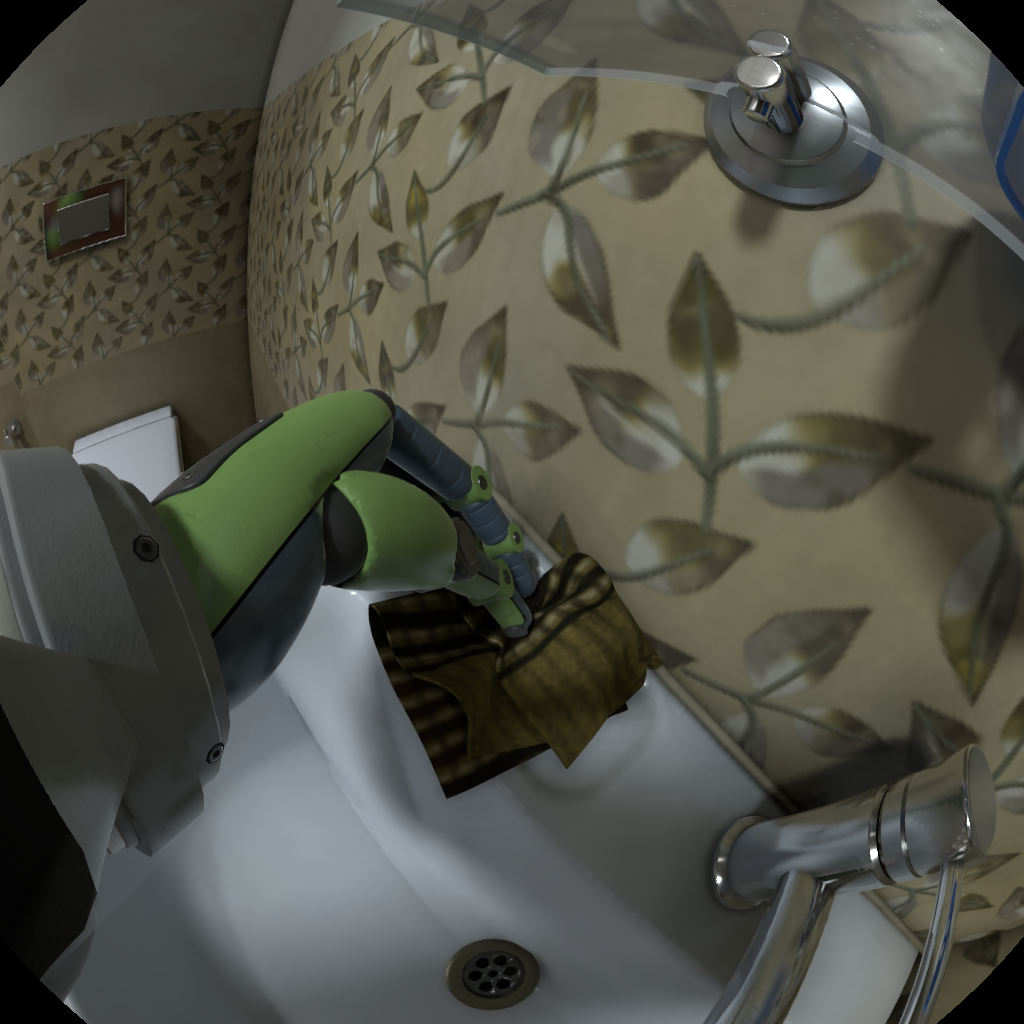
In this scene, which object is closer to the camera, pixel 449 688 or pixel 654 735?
pixel 449 688

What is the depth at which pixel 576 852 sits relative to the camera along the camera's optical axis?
0.392 ft

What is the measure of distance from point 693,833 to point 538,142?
33.7cm

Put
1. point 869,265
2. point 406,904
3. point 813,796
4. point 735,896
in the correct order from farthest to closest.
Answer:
point 406,904, point 813,796, point 735,896, point 869,265

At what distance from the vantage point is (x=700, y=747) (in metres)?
0.164

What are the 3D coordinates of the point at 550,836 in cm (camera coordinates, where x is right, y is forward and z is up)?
(1.5, 12.3, -13.0)

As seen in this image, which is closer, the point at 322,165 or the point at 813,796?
the point at 813,796

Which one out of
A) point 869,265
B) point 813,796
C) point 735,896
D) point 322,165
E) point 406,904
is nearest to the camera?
point 869,265

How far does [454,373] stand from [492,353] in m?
0.041

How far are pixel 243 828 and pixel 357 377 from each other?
0.387 m

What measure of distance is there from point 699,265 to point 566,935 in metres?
0.312

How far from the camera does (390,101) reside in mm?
191

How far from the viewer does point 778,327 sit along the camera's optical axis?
10.4 centimetres

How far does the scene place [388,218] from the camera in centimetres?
24.3

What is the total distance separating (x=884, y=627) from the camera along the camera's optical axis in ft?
0.327

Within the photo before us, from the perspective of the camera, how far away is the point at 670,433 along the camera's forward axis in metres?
0.152

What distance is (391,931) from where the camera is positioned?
0.136m

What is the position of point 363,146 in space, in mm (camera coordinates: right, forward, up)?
(-133, 236, 328)

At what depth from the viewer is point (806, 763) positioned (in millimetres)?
134

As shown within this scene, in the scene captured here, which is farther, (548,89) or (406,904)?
(406,904)

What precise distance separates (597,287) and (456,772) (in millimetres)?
208

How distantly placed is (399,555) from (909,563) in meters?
0.163

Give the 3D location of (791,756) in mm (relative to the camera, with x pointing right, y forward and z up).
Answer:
(141, 141, -123)
